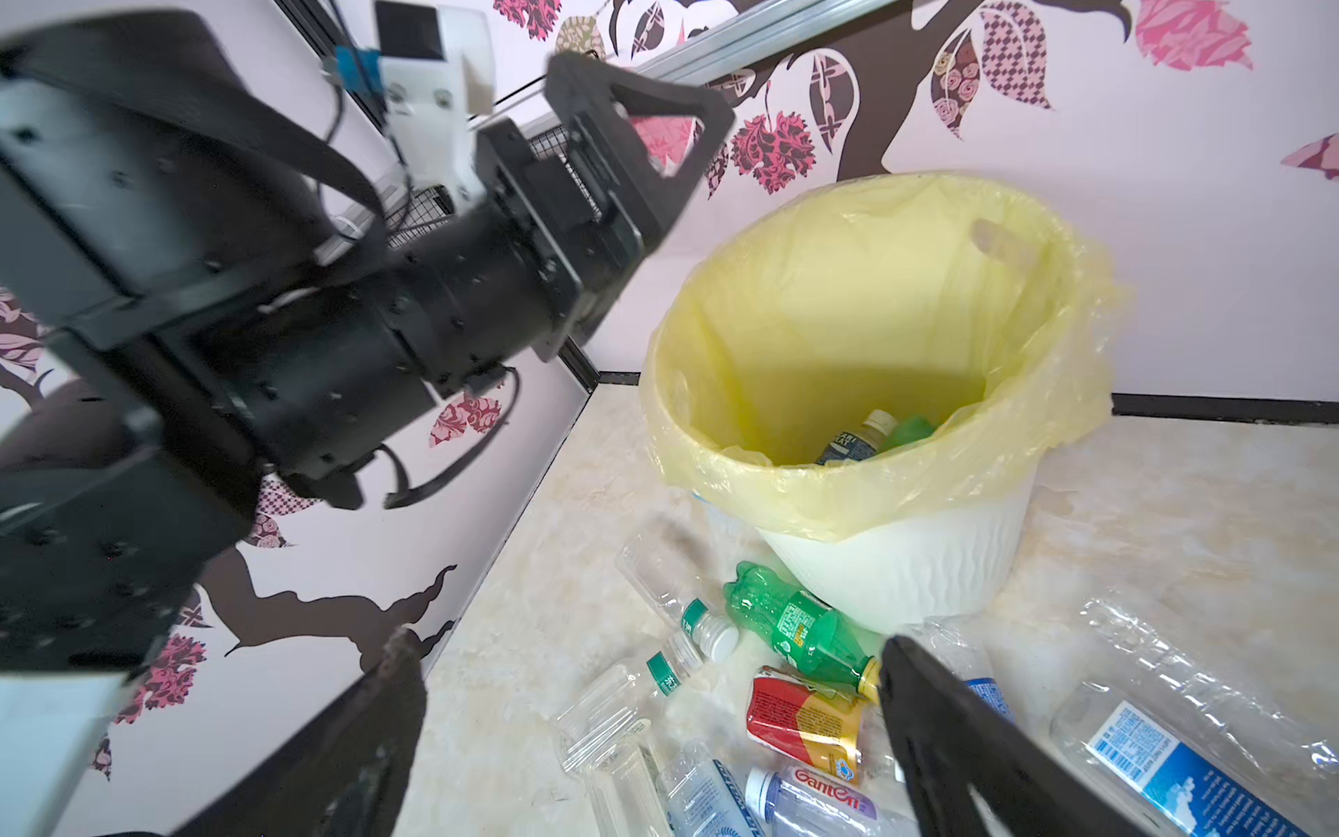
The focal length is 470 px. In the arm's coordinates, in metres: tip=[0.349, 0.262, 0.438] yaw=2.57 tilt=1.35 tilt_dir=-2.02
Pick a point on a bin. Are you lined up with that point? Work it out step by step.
Bin: pixel (905, 550)
Going straight down, the gripper lands: below the picture
Gap right in the picture ≈ 0.072 m
Gap up in the picture ≈ 0.126 m
Picture right, in the arm's axes = (cos(yaw), sin(yaw)) = (cos(2.57), sin(2.57)) = (-0.841, 0.541)
Picture up, in the arm's axes = (-sin(yaw), cos(yaw)) = (-0.541, -0.841)
Move = gap right * picture right + gap up * picture up = 0.072 * (-0.841, 0.541) + 0.126 * (-0.541, -0.841) = (-0.129, -0.067) m
Goal = tip + move = (0.349, 0.262) + (-0.129, -0.067) = (0.220, 0.195) m
Distance to move = sqrt((-0.129)^2 + (-0.067)^2) = 0.145 m
Lined up (within 0.02 m)? 0.145 >= 0.02, so no
